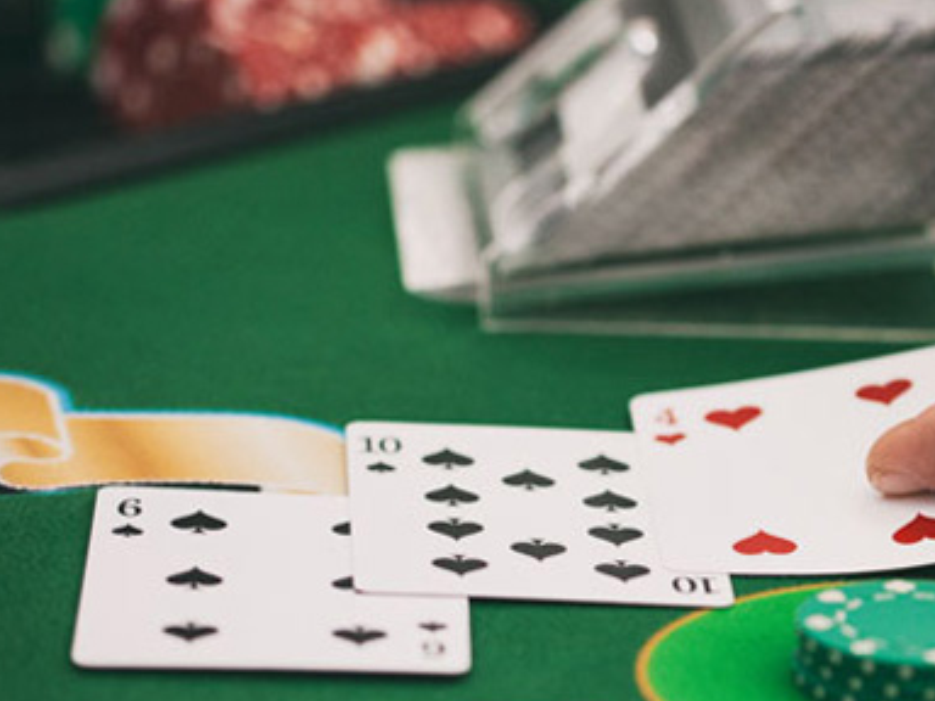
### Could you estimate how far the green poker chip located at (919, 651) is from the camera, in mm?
~539 mm

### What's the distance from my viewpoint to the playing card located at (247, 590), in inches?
~22.6 in

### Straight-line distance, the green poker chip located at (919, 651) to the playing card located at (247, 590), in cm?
~12.2 cm

